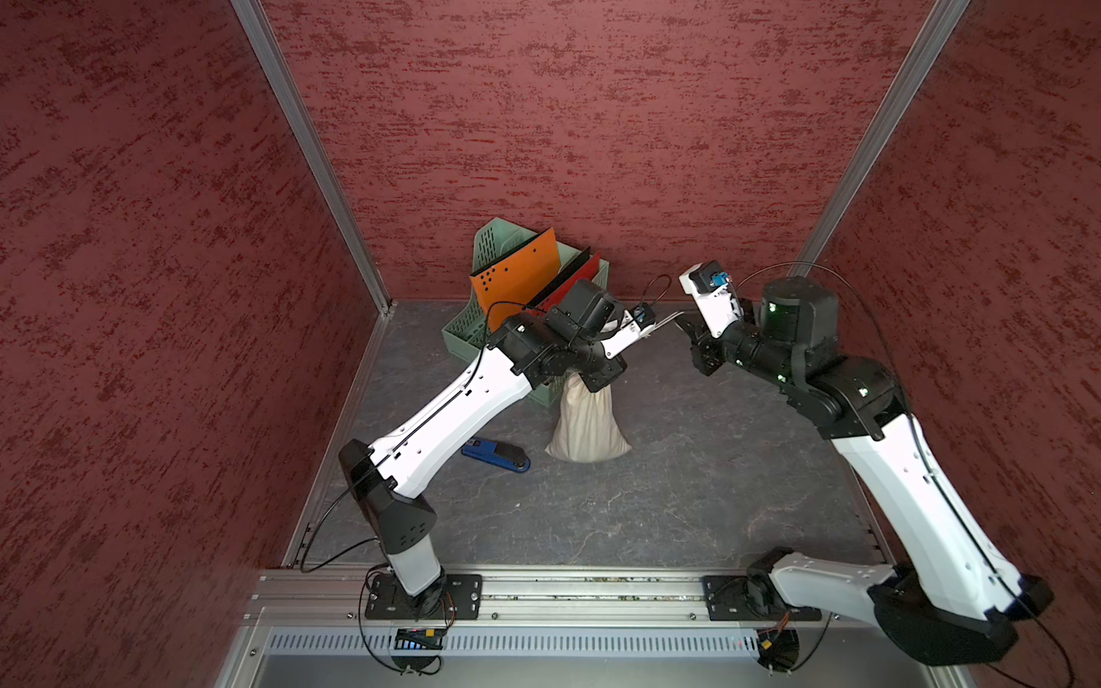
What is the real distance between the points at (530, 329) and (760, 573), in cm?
54.9
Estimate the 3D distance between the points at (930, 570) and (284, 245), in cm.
109.0
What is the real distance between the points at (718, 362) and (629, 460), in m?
0.441
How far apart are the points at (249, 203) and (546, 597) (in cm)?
89.4
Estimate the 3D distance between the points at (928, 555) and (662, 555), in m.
0.488
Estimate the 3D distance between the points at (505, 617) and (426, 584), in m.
0.202
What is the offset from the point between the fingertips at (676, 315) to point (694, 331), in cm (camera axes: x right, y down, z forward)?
2.0, 2.4, -2.4
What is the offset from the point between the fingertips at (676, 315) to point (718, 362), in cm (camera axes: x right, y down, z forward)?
3.7, 6.8, -7.1
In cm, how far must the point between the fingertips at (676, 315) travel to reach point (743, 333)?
13.2
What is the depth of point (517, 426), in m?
0.980
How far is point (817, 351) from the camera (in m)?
0.433
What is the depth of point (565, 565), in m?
0.799
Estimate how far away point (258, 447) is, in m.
0.761
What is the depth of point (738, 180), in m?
0.969
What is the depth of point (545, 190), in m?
0.985
